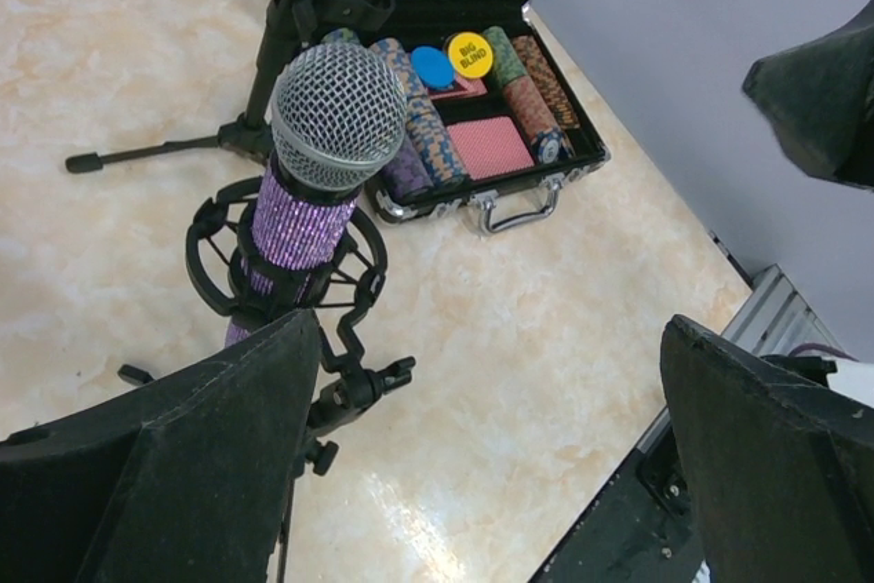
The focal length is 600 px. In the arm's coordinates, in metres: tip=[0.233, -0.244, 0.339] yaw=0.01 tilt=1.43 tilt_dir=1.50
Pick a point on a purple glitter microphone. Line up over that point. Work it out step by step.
Purple glitter microphone: pixel (338, 97)
Going straight down, the gripper lands at: (258, 503)
Error right in the picture ≈ -0.038 m (measured in the arm's xy plane; from this camera angle, the point appears right of the landing spot)
Error up in the picture ≈ 0.101 m
Picture right, in the arm's axes = (cos(yaw), sin(yaw)) = (cos(0.01), sin(0.01)) = (1.000, 0.010)
Picture up, in the arm's axes = (-sin(yaw), cos(yaw)) = (-0.010, 1.000)
Move = error right × picture right + error up × picture up = -0.038 × (1.000, 0.010) + 0.101 × (-0.010, 1.000) = (-0.039, 0.101) m
Goal = tip + move = (0.233, -0.244) + (-0.039, 0.101) = (0.194, -0.143) m
Length of the move = √((-0.039)² + 0.101²) = 0.108 m
Lined up before the move (within 0.02 m)? 0.108 ≥ 0.02, so no
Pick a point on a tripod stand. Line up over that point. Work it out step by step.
Tripod stand: pixel (326, 0)
Going straight down, the gripper lands at: (258, 503)
Error right in the picture ≈ -0.041 m (measured in the arm's xy plane; from this camera angle, the point appears right of the landing spot)
Error up in the picture ≈ 0.254 m
Picture right, in the arm's axes = (cos(yaw), sin(yaw)) = (cos(0.01), sin(0.01)) = (1.000, 0.010)
Picture up, in the arm's axes = (-sin(yaw), cos(yaw)) = (-0.010, 1.000)
Move = error right × picture right + error up × picture up = -0.041 × (1.000, 0.010) + 0.254 × (-0.010, 1.000) = (-0.044, 0.254) m
Goal = tip + move = (0.233, -0.244) + (-0.044, 0.254) = (0.189, 0.010) m
Length of the move = √((-0.044)² + 0.254²) = 0.258 m
Lined up before the move (within 0.02 m)? 0.258 ≥ 0.02, so no
